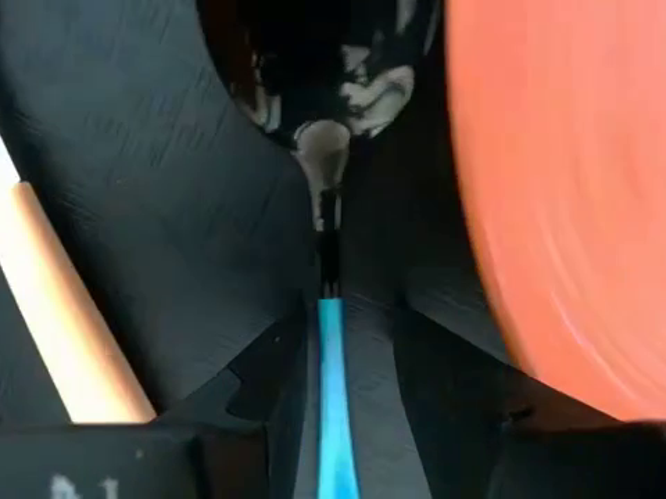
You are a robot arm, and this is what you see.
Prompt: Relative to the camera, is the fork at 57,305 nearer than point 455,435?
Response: no

